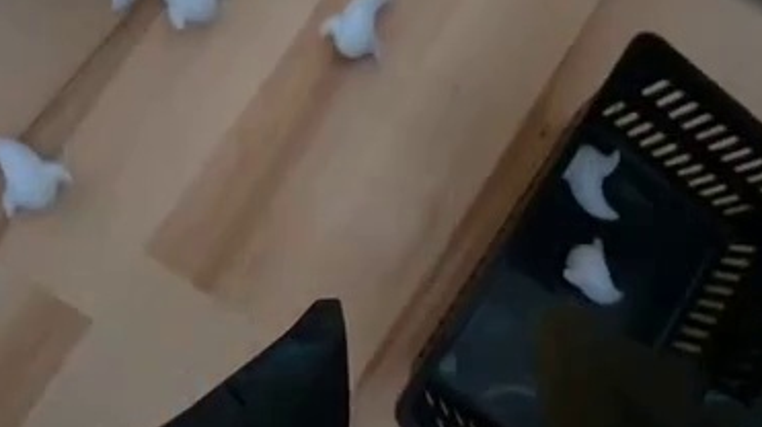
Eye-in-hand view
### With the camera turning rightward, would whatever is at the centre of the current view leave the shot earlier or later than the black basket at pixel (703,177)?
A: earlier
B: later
A: earlier

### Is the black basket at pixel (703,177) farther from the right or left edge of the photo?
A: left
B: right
A: left

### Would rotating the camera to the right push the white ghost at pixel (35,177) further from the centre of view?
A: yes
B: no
A: yes

